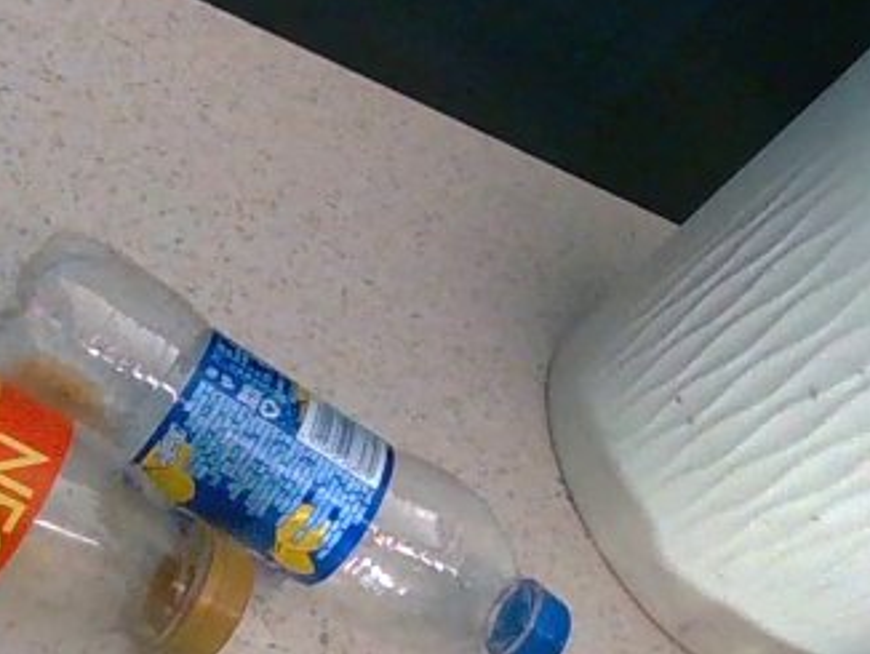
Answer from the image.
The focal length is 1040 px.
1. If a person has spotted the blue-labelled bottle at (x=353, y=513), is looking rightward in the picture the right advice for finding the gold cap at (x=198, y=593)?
no
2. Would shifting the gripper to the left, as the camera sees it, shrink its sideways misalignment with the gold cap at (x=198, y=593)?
yes
